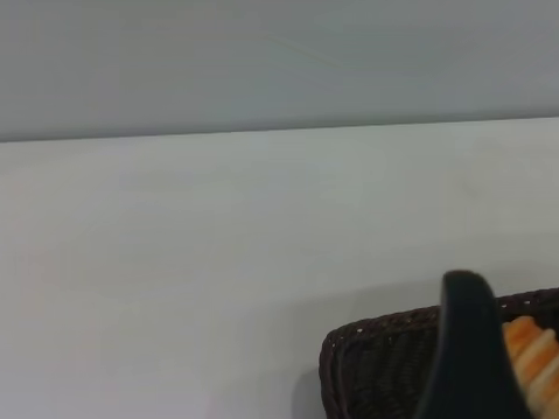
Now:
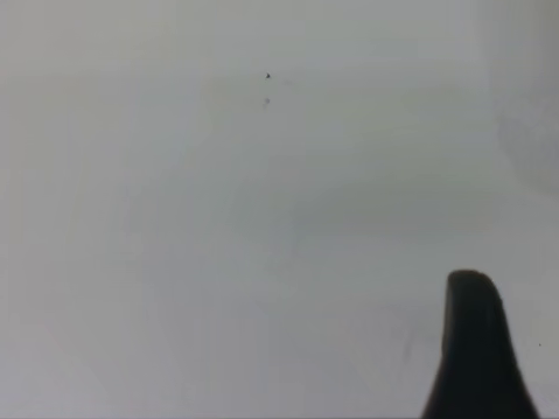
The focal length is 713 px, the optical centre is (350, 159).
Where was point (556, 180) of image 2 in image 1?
out of view
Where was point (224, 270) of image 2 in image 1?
out of view
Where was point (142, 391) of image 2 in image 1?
out of view
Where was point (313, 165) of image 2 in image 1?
out of view
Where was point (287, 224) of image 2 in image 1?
out of view
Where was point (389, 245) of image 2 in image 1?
out of view
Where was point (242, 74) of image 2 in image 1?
out of view
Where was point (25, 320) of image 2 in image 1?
out of view
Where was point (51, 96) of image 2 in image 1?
out of view
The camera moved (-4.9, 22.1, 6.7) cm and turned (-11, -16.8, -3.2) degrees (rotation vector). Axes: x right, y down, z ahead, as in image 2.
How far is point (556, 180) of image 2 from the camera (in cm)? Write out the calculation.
Match in image 1: out of view, so can't triangulate
Estimated depth: about 46.8 cm
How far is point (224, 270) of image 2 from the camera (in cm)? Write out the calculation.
Match in image 1: out of view, so can't triangulate
Estimated depth: about 44.9 cm
